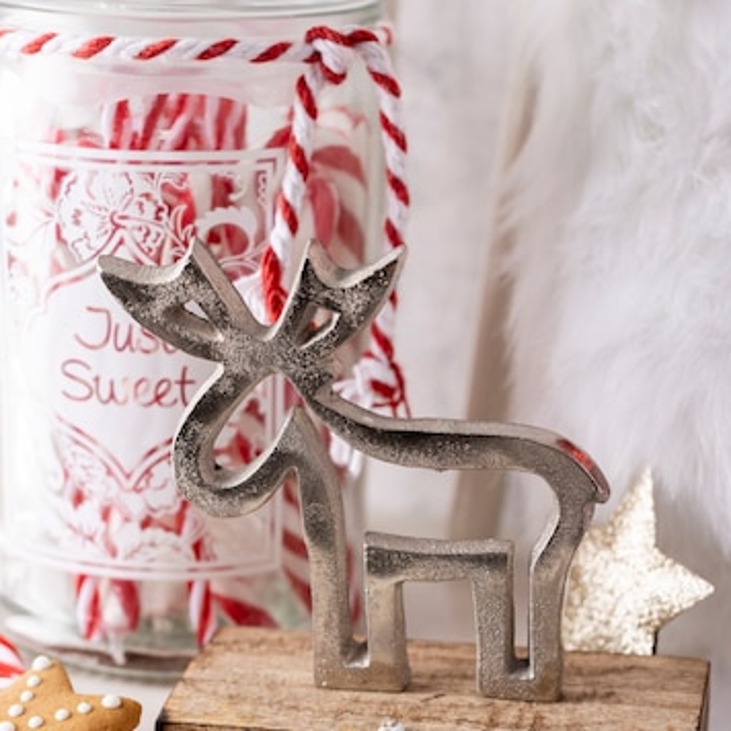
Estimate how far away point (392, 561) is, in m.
0.763
